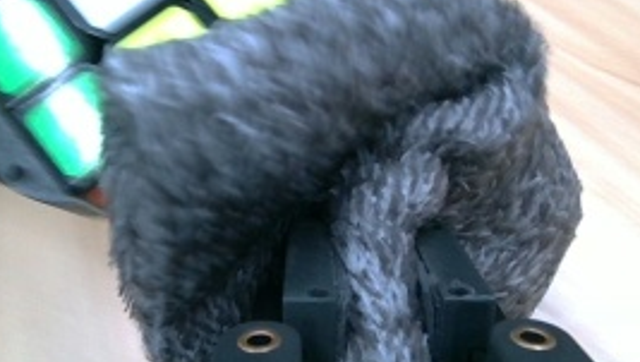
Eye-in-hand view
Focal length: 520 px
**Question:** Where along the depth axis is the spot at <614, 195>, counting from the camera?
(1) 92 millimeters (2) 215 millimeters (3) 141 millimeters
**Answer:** 2

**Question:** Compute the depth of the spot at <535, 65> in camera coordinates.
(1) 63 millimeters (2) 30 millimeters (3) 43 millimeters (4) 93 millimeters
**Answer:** 4

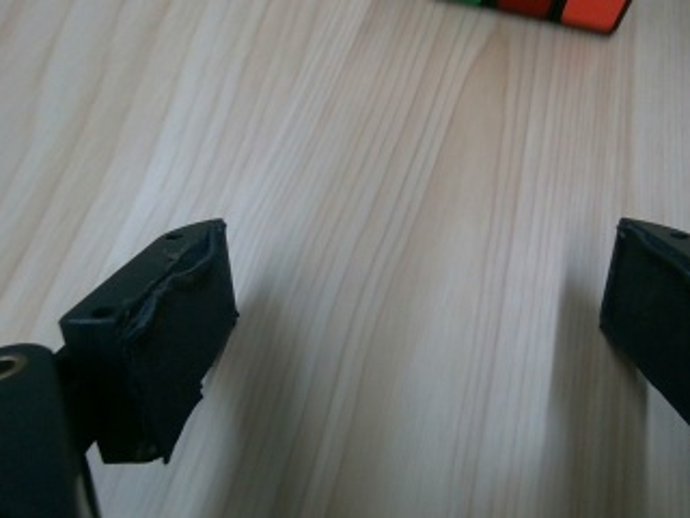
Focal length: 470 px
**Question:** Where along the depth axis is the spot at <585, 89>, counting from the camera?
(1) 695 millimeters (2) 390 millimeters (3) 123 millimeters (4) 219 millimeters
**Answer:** 3

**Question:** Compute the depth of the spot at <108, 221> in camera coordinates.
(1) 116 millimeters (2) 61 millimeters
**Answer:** 1

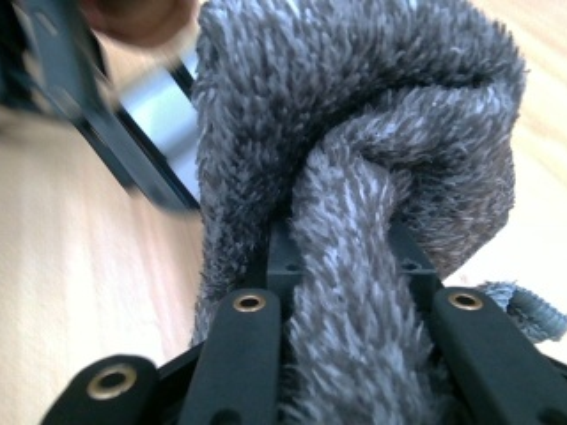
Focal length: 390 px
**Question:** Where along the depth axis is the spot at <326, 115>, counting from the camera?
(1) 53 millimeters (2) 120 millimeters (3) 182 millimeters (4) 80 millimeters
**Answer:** 4

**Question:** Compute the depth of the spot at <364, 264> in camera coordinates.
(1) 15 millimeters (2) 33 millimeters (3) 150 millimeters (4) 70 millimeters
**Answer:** 4

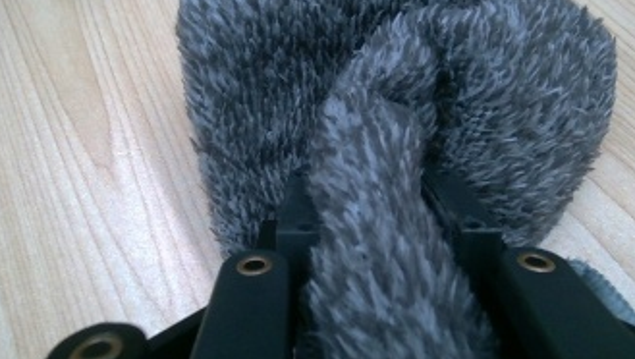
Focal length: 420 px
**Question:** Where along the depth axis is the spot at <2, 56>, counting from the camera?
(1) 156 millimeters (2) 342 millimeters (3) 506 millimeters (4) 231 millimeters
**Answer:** 1

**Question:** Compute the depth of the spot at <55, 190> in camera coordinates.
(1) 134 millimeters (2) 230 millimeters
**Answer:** 1

